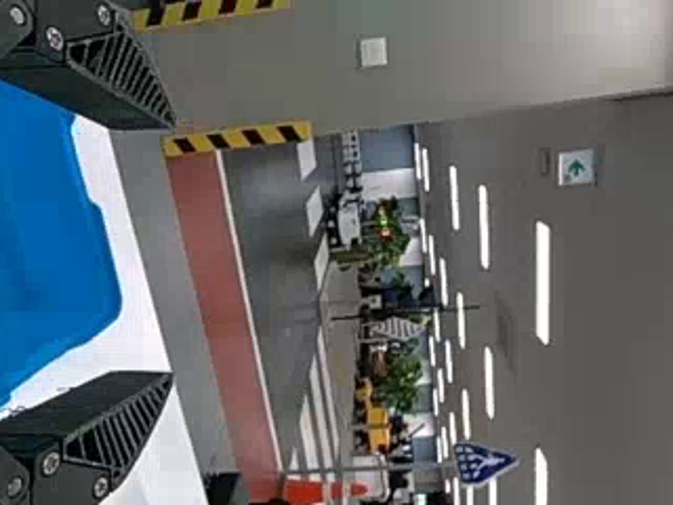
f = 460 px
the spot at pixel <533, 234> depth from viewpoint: 476 centimetres
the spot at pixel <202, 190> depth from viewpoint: 314 centimetres
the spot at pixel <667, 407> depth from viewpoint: 268 centimetres
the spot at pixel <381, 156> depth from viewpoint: 1230 centimetres
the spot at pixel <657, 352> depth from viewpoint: 273 centimetres
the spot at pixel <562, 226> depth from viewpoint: 397 centimetres
